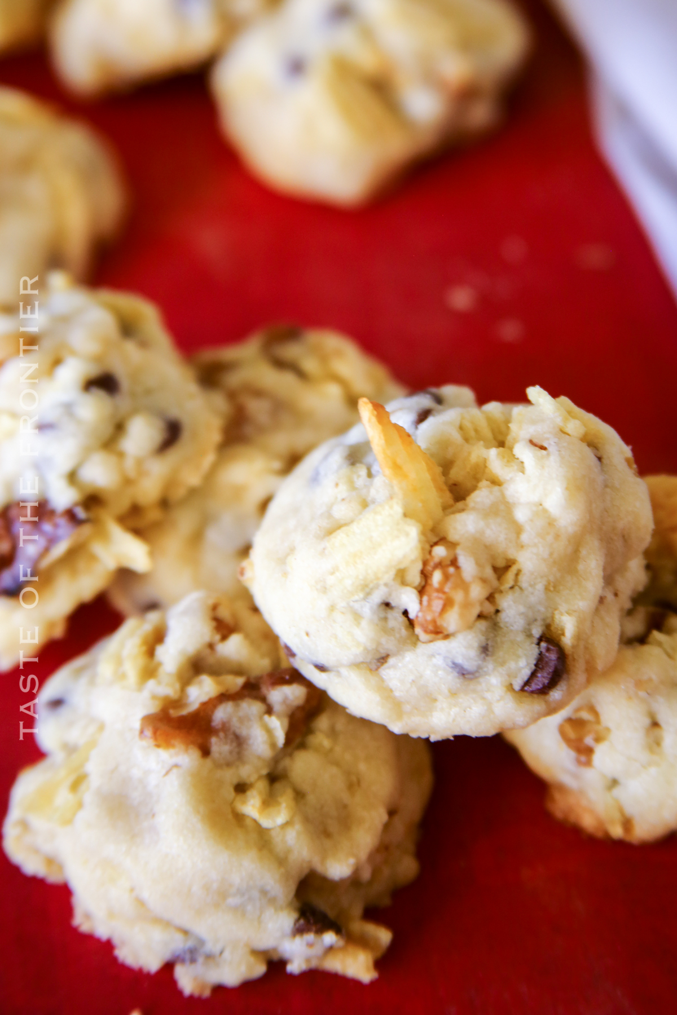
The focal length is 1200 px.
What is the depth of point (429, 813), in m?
0.20
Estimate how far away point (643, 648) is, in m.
0.18
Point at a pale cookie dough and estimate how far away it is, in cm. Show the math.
Location: (456, 560)
Edge pixels: (264, 615), (647, 506)
Apparent size = √((647 − 264)² + (615 − 506)²) = 398 px
Real size ≈ 5.4 cm
Distance from the camera = focal length × real size / apparent size = 1200 × 5.4 / 398 = 16.3 cm
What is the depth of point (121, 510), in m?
0.21
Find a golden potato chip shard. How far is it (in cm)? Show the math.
Location: (405, 466)
Edge pixels: (361, 398), (439, 520)
Apparent size = √((439 − 361)² + (520 − 398)²) = 145 px
Real size ≈ 1.9 cm
Distance from the camera = focal length × real size / apparent size = 1200 × 1.9 / 145 = 15.7 cm
